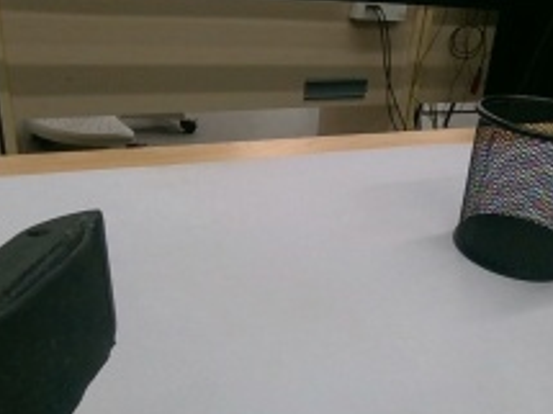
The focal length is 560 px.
Need to know if the point at (14, 227) is further from the camera than the point at (111, 32).
(a) Yes (b) No
Answer: (b)
What depth would a depth sensor at the camera report for the point at (402, 222)?
(a) 25.0 cm (b) 40.7 cm (c) 66.1 cm (d) 15.4 cm
Answer: (b)
Depth of the point at (369, 1) from the viewer?
(a) 13.4 cm (b) 59.4 cm (c) 28.2 cm (d) 125.2 cm
Answer: (d)
I want to know how far the point at (379, 363) is from the camera.
(a) 26.8 cm (b) 106.2 cm (c) 53.4 cm (d) 13.5 cm
Answer: (a)
Checking: how far is the point at (16, 16) from my camera right now?
(a) 303.2 cm (b) 128.2 cm (c) 197.2 cm (d) 466.1 cm
Answer: (b)
What distance is the point at (505, 99) from the camera at?
(a) 36.9 cm (b) 56.8 cm
Answer: (a)
